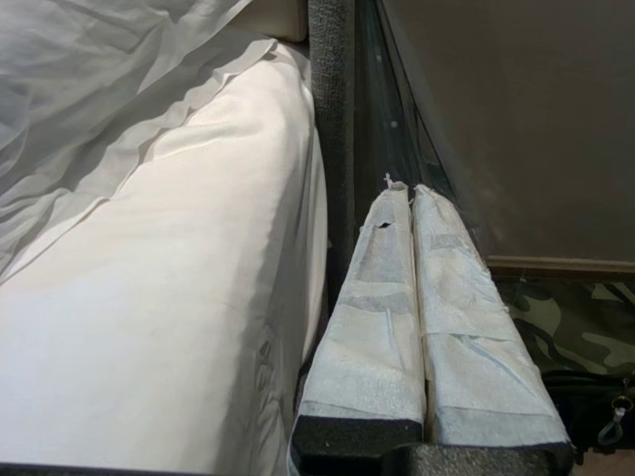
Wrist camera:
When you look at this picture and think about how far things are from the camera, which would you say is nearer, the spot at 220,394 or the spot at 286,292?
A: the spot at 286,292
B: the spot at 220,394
B: the spot at 220,394
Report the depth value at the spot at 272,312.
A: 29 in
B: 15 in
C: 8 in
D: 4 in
B: 15 in
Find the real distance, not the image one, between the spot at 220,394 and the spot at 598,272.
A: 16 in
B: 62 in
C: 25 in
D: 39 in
D: 39 in
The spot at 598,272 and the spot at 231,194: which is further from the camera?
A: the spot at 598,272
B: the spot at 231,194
A: the spot at 598,272
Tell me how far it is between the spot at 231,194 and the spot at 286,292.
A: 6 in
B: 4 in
B: 4 in
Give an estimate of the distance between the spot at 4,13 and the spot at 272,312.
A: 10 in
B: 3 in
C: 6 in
A: 10 in
